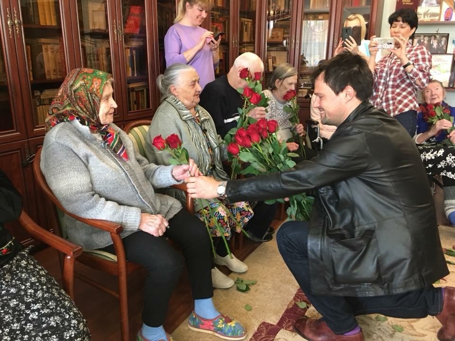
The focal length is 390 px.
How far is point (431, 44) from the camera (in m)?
3.809
